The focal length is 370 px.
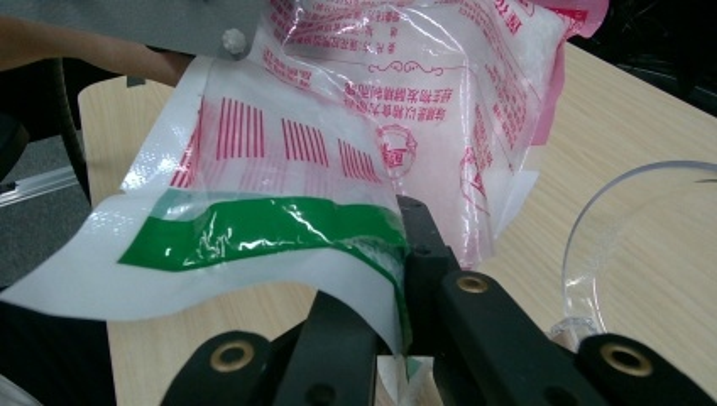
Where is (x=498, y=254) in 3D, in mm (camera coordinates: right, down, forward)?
(109, 41, 286)

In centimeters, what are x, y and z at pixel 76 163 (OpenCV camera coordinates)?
(-27.0, -3.8, 35.1)

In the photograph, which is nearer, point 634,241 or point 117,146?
point 634,241

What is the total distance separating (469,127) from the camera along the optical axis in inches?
5.04

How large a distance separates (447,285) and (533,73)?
113mm

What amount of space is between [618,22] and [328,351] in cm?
199.7

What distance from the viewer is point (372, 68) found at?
0.422 ft

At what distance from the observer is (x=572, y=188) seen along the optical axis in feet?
1.082

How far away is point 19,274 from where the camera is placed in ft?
3.274

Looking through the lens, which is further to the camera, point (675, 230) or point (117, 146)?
point (117, 146)

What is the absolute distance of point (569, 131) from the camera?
381mm

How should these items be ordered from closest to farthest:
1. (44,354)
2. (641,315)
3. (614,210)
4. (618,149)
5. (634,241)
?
(614,210) → (641,315) → (634,241) → (44,354) → (618,149)

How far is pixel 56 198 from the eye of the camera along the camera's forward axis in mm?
1175

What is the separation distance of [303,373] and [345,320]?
0.013 m

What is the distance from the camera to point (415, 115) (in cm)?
13.0

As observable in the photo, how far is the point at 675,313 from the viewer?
0.835 ft
